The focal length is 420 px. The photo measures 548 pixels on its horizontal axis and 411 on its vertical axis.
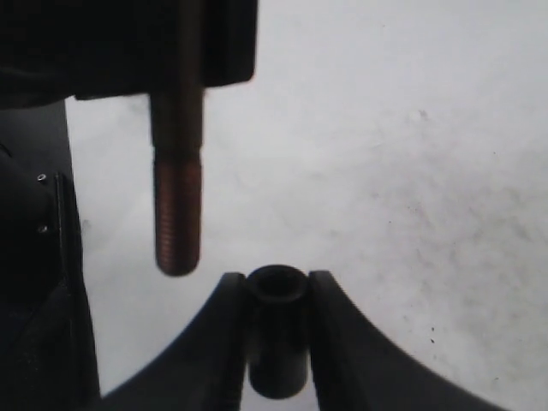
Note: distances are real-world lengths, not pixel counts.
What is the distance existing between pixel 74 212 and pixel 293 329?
34.6 centimetres

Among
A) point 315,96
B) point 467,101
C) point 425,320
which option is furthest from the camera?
point 315,96

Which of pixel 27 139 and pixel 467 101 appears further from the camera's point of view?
pixel 27 139

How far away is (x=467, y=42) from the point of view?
0.427 meters

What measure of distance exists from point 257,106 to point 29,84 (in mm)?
356

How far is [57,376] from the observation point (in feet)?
0.958

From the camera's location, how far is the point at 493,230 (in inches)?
11.37

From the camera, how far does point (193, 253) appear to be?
0.090 meters

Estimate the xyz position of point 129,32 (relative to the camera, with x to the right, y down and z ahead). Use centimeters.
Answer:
(-2.2, -2.4, 6.5)

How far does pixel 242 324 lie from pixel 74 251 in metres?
0.306

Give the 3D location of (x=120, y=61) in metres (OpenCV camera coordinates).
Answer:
(-0.025, -0.020, 0.067)

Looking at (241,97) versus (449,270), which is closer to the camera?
(449,270)

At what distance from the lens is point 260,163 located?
0.383 metres

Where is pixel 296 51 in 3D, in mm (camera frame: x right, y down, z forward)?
(25, -157, 485)

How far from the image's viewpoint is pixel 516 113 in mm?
352

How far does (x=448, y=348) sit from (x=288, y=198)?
6.26 inches

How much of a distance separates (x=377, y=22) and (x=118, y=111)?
31.6cm

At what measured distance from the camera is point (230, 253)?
32.5 centimetres

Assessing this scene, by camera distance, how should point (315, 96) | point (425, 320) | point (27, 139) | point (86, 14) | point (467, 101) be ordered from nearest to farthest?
point (86, 14), point (425, 320), point (467, 101), point (315, 96), point (27, 139)

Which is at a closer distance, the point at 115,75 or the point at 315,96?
the point at 115,75

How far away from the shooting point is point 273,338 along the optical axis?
109 millimetres

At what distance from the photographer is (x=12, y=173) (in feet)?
1.202

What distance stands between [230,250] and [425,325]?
0.487 feet
